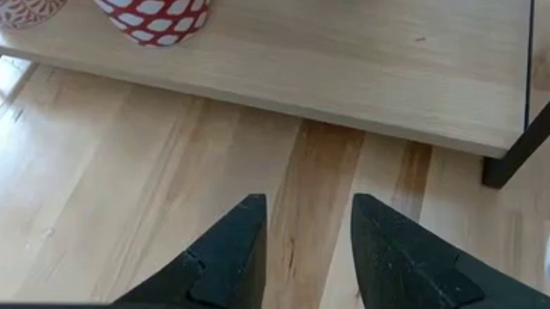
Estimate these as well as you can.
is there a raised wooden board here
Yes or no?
Yes
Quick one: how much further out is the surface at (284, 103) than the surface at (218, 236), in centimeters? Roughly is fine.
19 cm, approximately.
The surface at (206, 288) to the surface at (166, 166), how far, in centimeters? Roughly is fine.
Around 26 cm, point to point.
